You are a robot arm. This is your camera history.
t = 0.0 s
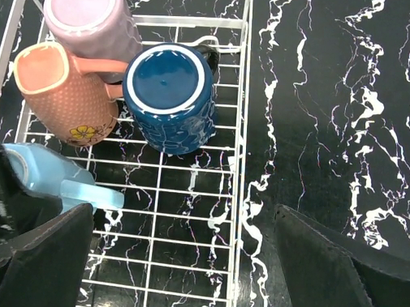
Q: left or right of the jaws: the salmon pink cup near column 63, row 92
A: Pretty sure it's left.
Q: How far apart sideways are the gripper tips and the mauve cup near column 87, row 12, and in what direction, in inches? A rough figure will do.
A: 4 inches to the left or so.
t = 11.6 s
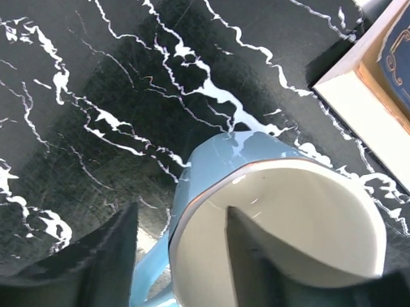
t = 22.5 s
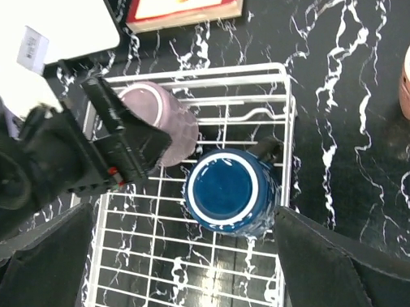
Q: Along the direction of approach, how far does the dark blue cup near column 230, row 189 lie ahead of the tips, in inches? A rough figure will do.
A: 4 inches more.
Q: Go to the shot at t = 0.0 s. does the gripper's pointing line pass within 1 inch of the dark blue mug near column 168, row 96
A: No.
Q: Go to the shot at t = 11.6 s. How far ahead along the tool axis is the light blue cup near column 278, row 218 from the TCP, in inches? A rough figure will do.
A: Approx. 1 inch.
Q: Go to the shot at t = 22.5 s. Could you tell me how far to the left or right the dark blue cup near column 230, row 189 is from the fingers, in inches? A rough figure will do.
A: Best guess: 2 inches to the right.
